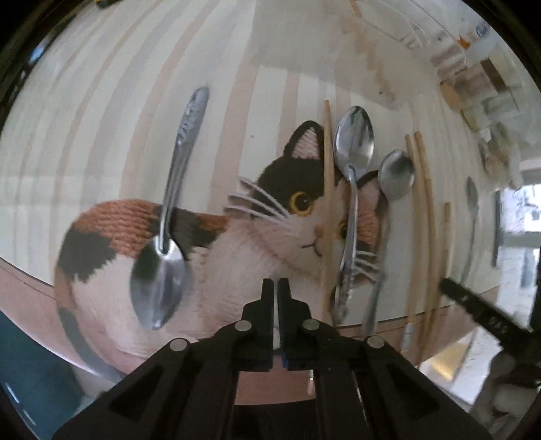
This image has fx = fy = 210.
[request] Check whether the camera can see a plain chopstick.
[reply] yep
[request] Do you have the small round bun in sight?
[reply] nope
[request] Distance between the cat-print mat at (237, 257) and point (227, 151) please
(Use 'absent' if it's out of view.)
[reply] approximately 80 mm
